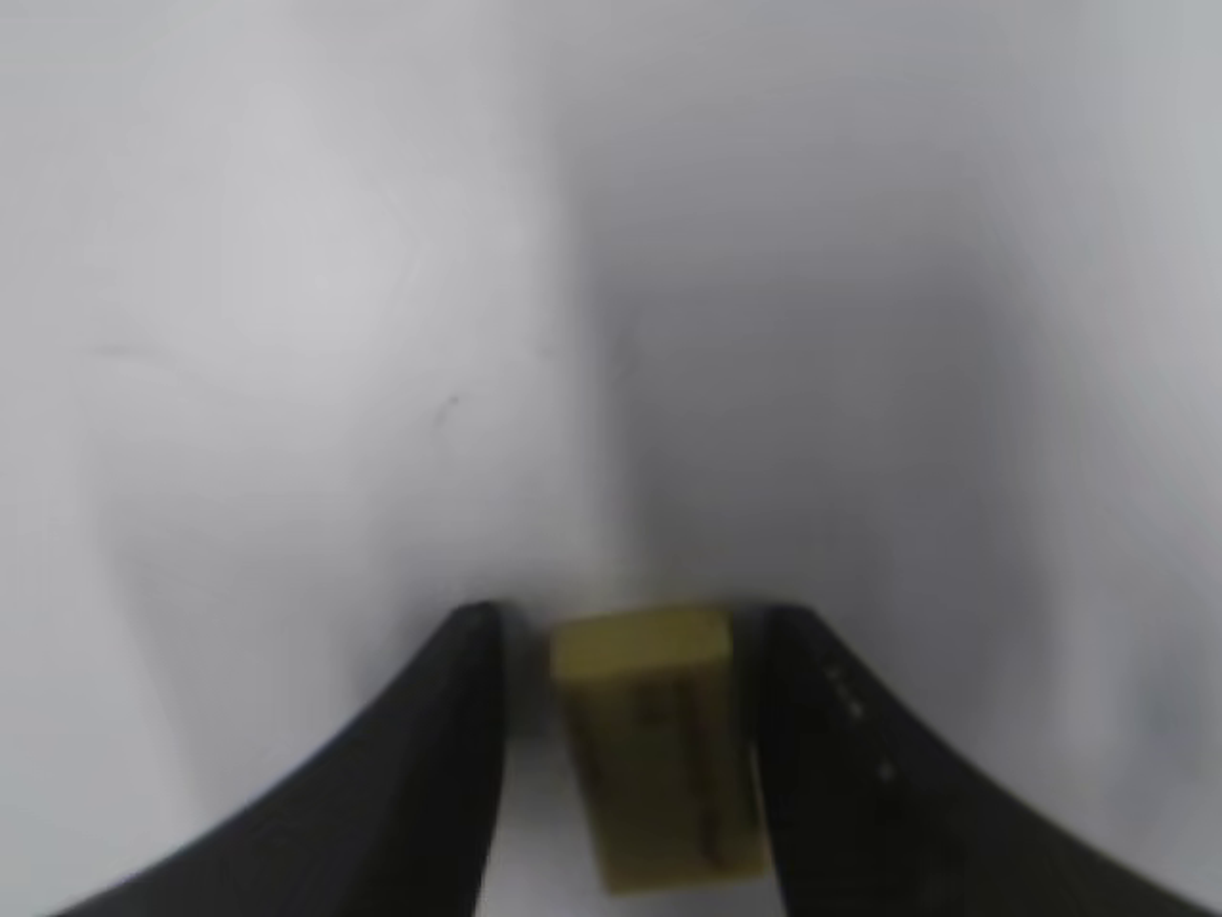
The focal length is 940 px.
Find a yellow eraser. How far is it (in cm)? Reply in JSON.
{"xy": [642, 679], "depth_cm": 10.6}
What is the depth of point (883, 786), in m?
0.08
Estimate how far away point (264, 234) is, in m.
0.10
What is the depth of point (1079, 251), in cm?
10.2
